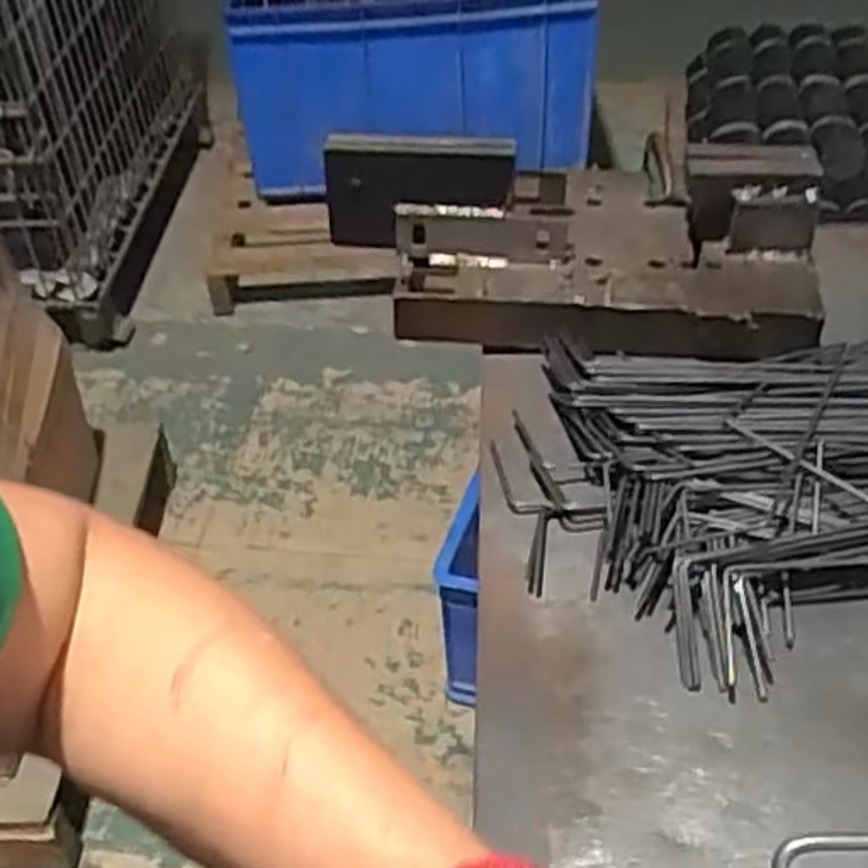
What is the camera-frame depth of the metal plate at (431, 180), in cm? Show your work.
Edges: (325, 190), (512, 190)
Real size parallel to the image plane ≈ 12.0 cm
Size in pixels = 512 − 325 = 187 px
Focal length ≈ 1040 px
Distance = focal length × real size ÷ size in pixels = 1040 × 12.0 ÷ 187 = 66.7 cm
